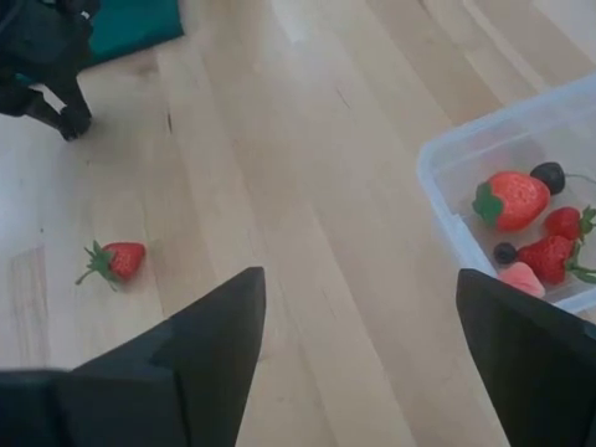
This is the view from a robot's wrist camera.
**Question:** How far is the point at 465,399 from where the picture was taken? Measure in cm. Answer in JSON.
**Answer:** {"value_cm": 25.5}

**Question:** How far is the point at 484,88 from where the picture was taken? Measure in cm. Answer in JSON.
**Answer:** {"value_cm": 35.5}

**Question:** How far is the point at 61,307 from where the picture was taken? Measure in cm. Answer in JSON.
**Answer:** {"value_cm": 34.9}

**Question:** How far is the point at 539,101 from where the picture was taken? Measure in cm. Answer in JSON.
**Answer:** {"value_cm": 24.1}

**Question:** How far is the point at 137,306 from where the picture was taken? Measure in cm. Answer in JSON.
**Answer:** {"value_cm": 33.5}

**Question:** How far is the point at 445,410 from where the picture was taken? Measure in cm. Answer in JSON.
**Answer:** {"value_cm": 25.5}

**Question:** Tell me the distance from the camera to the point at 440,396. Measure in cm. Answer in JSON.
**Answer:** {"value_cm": 25.9}

